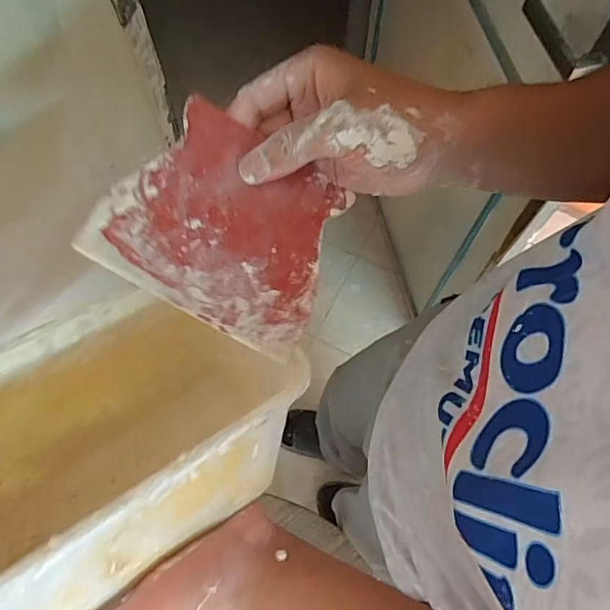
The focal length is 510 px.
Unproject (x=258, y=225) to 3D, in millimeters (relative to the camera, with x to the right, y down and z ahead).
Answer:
(-26, -44, 285)

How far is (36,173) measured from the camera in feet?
1.665

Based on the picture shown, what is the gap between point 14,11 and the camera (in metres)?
0.412

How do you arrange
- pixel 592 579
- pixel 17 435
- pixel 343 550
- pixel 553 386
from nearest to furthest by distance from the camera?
pixel 592 579 → pixel 553 386 → pixel 17 435 → pixel 343 550

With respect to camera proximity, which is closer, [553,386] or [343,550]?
[553,386]

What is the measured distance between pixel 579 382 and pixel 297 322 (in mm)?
140

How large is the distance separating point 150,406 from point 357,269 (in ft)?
4.203

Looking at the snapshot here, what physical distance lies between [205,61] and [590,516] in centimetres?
153.8

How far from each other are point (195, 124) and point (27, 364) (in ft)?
0.519

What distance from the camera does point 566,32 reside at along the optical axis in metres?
0.610

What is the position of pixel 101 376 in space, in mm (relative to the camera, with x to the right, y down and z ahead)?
(-125, 44, 313)

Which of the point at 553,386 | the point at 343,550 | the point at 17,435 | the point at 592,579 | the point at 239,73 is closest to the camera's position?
the point at 592,579

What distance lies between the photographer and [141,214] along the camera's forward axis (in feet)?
0.893

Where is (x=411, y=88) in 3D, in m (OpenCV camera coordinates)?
(0.058, -0.117, 0.277)

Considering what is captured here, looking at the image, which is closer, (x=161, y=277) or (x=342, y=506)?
(x=161, y=277)

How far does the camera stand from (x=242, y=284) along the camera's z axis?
275 millimetres

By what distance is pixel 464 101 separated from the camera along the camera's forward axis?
0.942 feet

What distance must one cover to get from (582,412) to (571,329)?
4.7 centimetres

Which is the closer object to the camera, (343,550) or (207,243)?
(207,243)

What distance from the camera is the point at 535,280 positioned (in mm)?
317

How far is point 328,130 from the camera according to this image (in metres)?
0.260

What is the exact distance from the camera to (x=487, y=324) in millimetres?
345

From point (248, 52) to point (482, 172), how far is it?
1.287m
